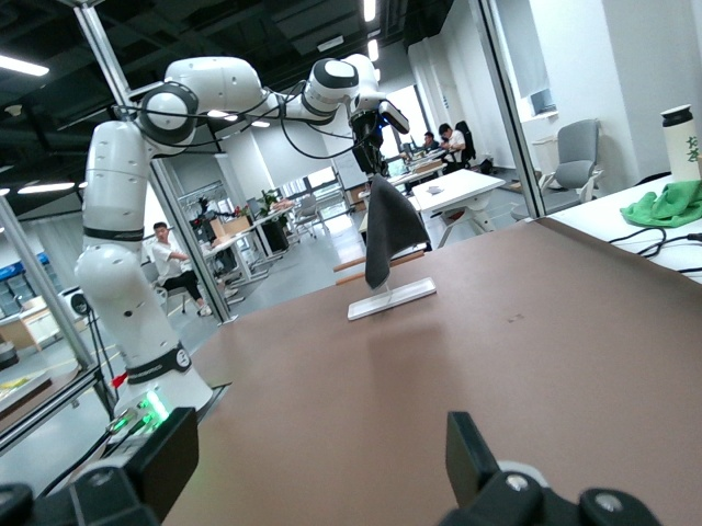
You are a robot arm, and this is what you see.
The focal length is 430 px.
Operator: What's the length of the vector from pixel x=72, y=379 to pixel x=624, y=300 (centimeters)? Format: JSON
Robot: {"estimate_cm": 187.7}
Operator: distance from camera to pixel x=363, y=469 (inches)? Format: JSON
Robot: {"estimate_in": 21.9}
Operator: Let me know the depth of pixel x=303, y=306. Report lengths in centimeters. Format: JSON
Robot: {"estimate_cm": 139.9}
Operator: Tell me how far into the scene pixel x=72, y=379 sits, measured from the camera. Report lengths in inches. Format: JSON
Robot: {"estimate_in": 65.5}
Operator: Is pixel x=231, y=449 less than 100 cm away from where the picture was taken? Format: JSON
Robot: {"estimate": true}
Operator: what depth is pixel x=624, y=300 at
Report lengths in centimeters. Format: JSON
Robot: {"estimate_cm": 72.2}
